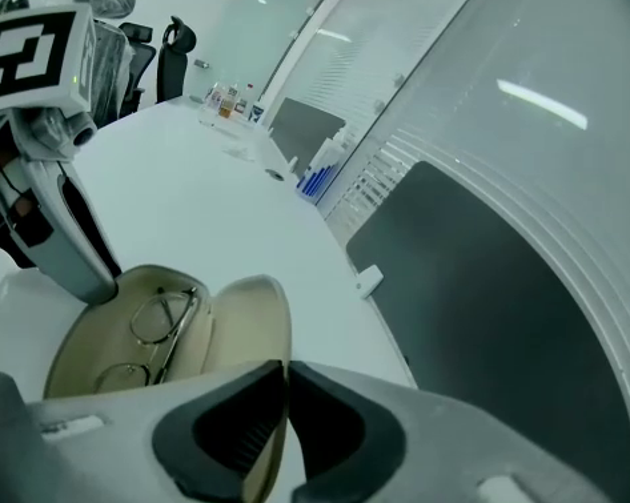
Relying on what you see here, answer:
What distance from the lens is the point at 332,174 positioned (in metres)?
0.576

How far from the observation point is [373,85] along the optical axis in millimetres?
523

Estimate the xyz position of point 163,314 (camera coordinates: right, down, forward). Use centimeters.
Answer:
(-12.3, 5.2, 13.2)

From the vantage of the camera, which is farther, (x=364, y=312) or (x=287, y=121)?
(x=287, y=121)

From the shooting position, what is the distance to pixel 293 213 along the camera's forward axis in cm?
47.9

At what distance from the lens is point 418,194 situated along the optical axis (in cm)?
33.4

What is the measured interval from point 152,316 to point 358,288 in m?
0.331

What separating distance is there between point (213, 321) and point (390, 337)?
28.6cm

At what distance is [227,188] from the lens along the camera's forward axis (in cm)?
38.2

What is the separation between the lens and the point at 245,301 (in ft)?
0.491

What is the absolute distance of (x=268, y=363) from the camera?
0.098 metres

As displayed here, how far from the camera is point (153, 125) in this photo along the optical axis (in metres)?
0.413

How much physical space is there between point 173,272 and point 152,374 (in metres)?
0.085

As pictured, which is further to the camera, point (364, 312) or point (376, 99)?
point (376, 99)

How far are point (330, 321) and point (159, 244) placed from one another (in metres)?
0.248

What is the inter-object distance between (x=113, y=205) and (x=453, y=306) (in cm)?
48.2

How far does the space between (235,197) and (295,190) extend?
10.05 inches

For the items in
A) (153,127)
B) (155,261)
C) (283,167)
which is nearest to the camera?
(155,261)

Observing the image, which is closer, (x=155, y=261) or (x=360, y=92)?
(x=155, y=261)

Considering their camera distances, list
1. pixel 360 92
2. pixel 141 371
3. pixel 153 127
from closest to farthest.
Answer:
1. pixel 141 371
2. pixel 153 127
3. pixel 360 92

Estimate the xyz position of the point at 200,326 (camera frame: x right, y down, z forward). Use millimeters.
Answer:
(-92, 62, 141)

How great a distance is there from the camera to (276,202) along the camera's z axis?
46.6 cm

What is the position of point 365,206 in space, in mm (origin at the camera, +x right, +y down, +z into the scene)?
(125, -109, 491)
